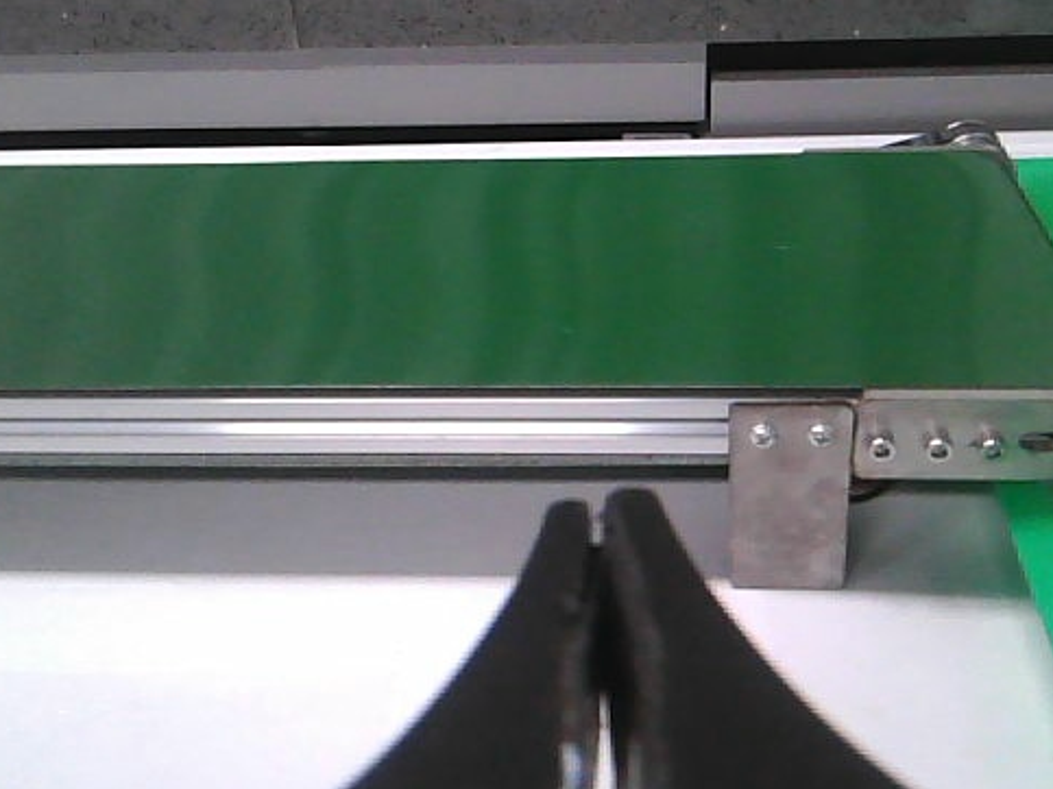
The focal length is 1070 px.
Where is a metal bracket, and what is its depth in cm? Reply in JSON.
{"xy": [790, 450], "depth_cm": 29.5}
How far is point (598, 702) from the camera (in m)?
0.082
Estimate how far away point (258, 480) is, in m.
0.377
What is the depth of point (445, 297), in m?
0.341
